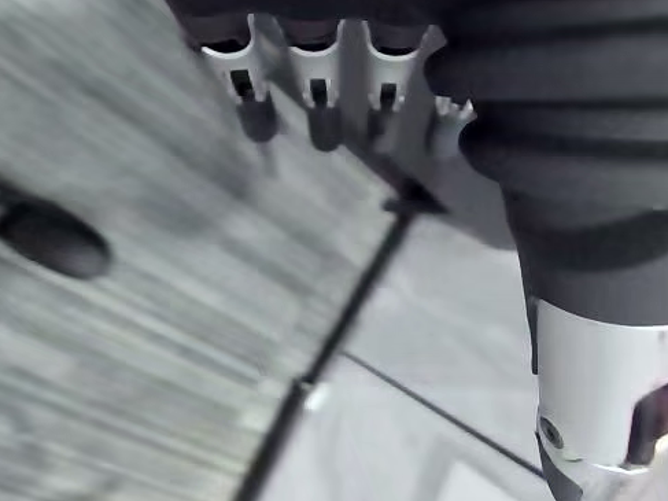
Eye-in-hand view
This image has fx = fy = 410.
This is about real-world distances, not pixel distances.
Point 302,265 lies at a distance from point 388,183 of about 0.22 meters.
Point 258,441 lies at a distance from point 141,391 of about 0.20 meters.
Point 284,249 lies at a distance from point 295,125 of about 0.20 meters.
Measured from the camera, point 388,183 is 0.75 meters away.
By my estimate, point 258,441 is 0.67 meters from the camera.
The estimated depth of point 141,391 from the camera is 0.59 meters.
